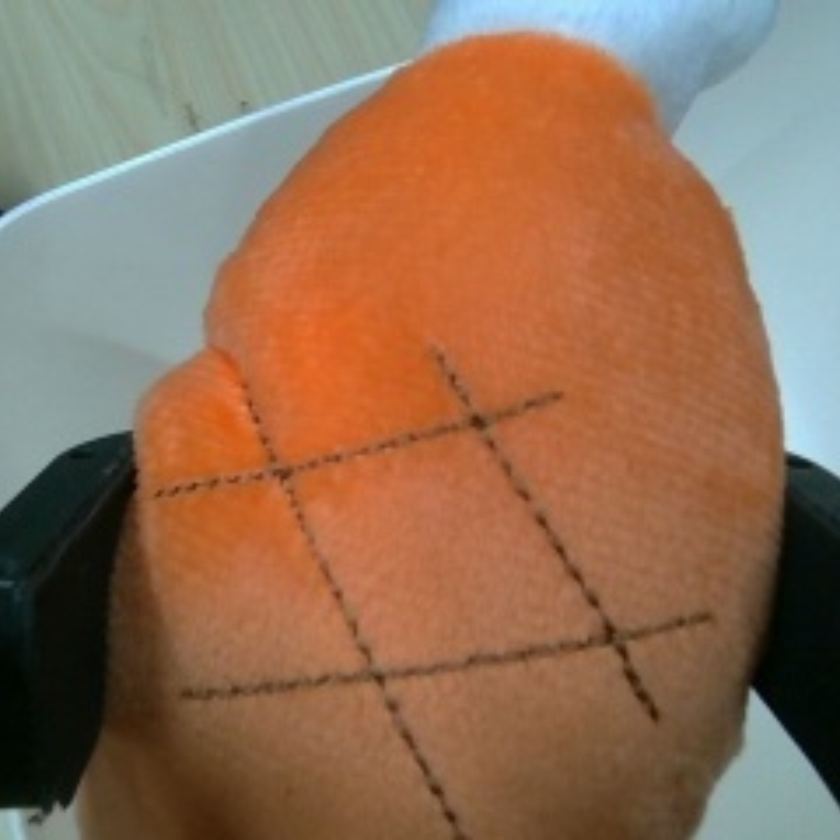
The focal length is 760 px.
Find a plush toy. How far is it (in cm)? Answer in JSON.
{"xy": [446, 579], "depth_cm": 6.2}
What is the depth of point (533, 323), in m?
0.065
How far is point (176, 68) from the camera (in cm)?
35.1
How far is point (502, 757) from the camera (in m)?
0.063
